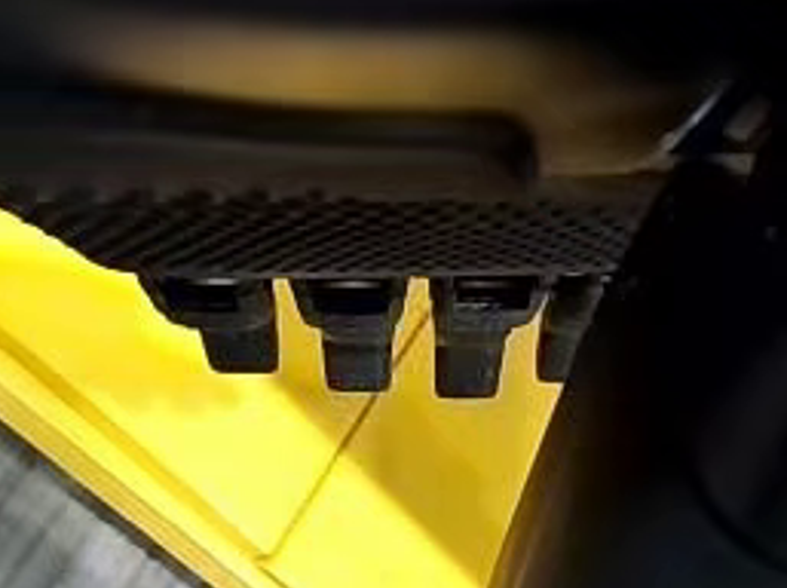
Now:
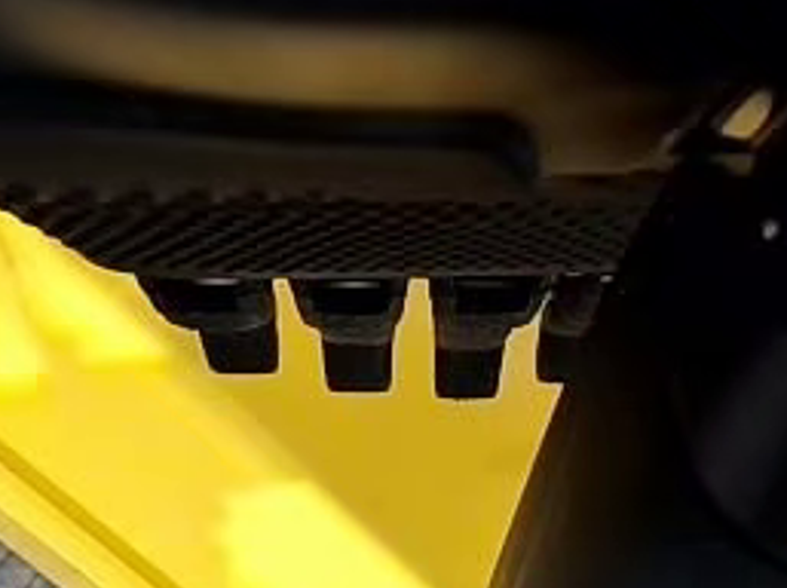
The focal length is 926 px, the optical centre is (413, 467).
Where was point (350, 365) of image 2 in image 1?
on the gripper
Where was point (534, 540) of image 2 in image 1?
on the gripper
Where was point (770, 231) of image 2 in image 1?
on the gripper
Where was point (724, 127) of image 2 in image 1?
on the gripper
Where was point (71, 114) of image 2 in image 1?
on the gripper
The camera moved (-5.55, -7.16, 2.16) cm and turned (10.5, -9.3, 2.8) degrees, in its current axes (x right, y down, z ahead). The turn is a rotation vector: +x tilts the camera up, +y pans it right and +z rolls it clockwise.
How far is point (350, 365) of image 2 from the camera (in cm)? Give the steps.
Same point in image 1: it moves with the camera, so can't triangulate
Estimated depth: about 18.0 cm
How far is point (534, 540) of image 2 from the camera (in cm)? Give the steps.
Same point in image 1: it moves with the camera, so can't triangulate
Estimated depth: about 8.2 cm
